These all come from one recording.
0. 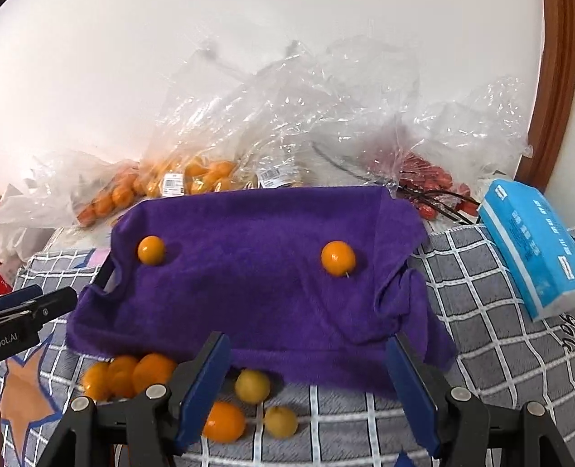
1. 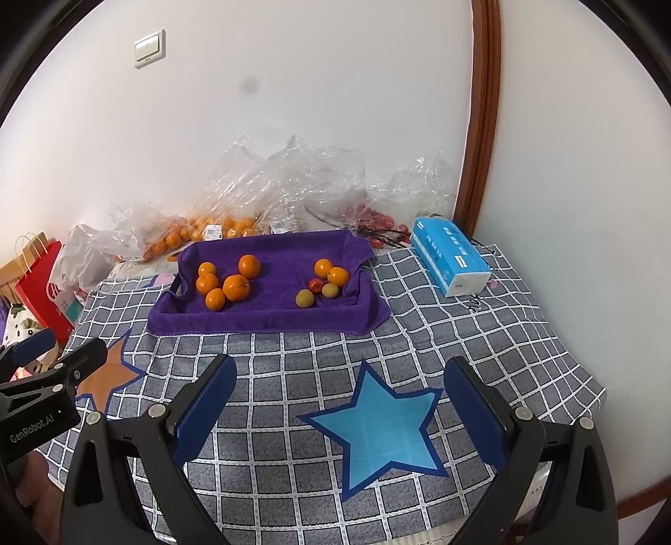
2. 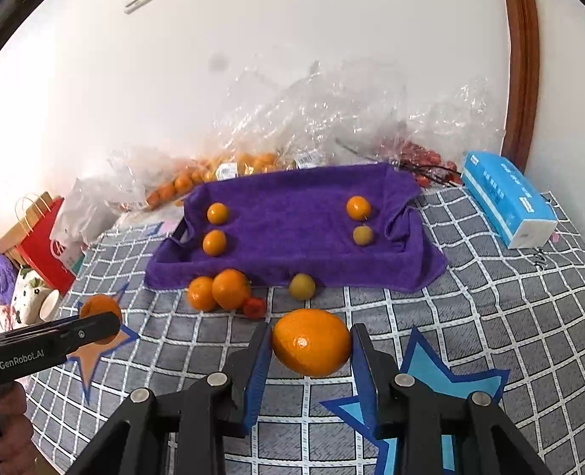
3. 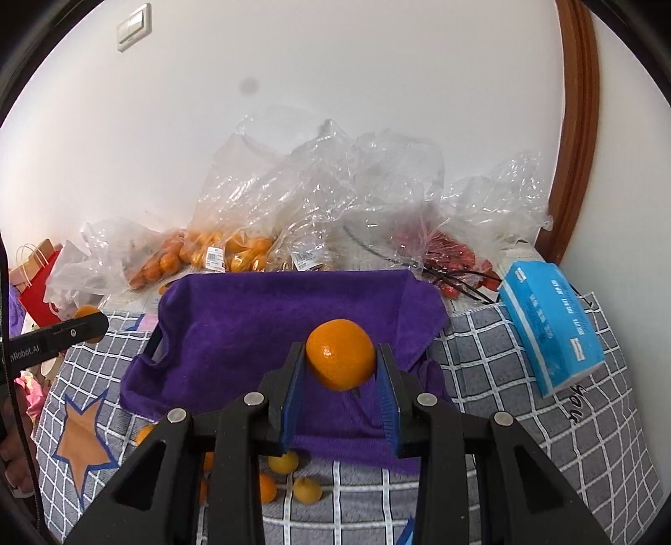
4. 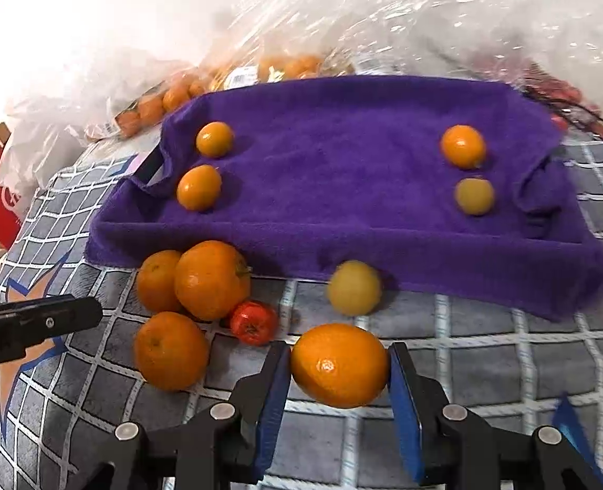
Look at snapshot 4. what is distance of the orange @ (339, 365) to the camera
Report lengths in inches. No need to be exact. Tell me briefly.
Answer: Looks like 4 in.
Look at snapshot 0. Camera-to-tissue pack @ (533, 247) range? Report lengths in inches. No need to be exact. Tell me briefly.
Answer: Estimated at 7 in.
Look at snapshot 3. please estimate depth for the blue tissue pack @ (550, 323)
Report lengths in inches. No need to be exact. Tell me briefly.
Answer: Its depth is about 8 in.
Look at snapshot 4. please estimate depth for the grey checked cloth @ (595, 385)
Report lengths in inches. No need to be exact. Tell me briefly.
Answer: About 4 in.
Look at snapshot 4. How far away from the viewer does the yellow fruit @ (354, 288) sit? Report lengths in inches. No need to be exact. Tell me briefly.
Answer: It's roughly 6 in from the lens.
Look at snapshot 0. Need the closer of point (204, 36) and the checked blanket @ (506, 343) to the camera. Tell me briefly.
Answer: the checked blanket @ (506, 343)
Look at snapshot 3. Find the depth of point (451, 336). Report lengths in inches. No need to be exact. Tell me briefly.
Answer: Looks like 11 in.
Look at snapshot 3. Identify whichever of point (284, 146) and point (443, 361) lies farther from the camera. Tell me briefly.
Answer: That would be point (284, 146).
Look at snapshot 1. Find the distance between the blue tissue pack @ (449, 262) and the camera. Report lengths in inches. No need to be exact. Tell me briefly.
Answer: Roughly 15 in from the viewpoint.
